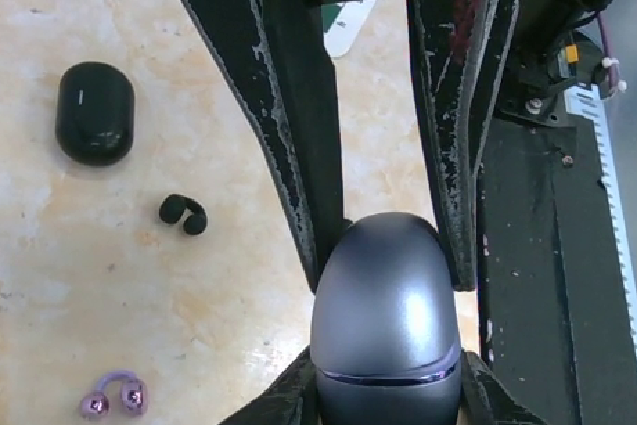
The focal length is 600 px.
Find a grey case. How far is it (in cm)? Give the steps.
Location: (382, 288)
Endpoints: (311, 353), (458, 334)
Size in the image = sqrt((458 - 311)^2 + (353 - 334)^2) = 148 px
Actual size ≈ 2.8 cm
Depth = focal length * actual size / size in the image = 600 * 2.8 / 148 = 11.4 cm
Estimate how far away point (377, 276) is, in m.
0.11
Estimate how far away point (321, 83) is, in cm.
14.2
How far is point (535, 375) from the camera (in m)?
0.39
